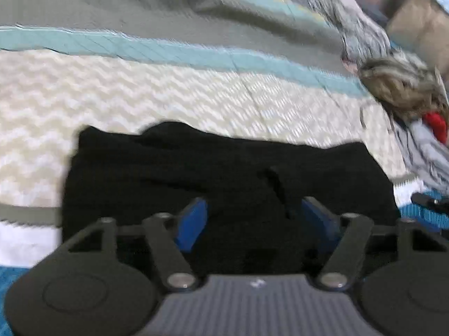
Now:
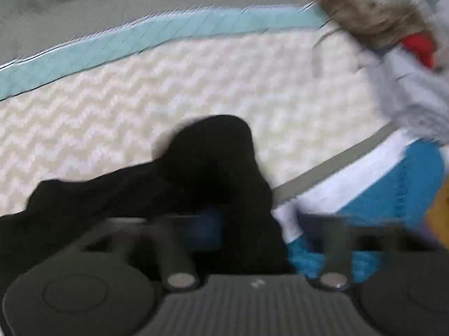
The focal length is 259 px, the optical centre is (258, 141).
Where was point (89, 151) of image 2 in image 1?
[200, 121]
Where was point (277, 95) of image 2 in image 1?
[338, 131]
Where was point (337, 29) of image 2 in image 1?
[376, 100]
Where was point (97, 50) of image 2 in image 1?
[202, 57]
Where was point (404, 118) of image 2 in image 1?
[423, 171]
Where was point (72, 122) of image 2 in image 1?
[183, 97]
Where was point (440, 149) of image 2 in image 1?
out of view
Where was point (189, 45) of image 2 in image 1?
[276, 79]
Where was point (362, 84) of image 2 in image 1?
[394, 141]
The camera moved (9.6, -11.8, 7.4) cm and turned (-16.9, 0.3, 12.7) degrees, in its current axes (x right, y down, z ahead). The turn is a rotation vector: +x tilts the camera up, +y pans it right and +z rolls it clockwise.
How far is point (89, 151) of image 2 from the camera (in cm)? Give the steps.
Match in image 1: (200, 121)
Lens distortion: too large to triangulate
Depth by eye ~ 24.8 cm
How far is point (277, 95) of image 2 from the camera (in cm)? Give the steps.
Match in image 1: (338, 131)
Lens distortion: small
Without the rotation = (338, 131) rotated by (16.9, -0.3, -12.7) degrees = (329, 33)
Disparity in y = 33 - 95 = -62 px
Pixels from centre = 33 - 141 = -108 px
Depth = (focal length * move down - pixels from centre * move ahead) / disparity = (259 * (-11.8) - (-108) * 7.4) / (-62) = (-3056.2 - (-799.2)) / (-62) = -2257 / (-62) = 36.4 cm
